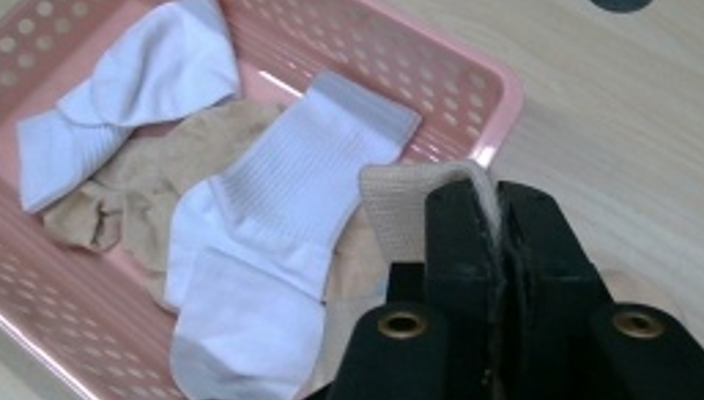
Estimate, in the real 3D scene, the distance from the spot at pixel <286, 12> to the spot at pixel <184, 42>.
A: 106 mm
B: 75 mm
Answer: B
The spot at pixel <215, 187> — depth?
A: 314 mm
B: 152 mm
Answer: A
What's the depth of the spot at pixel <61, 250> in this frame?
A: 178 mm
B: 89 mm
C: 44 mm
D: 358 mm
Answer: D
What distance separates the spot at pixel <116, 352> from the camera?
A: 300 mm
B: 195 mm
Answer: A
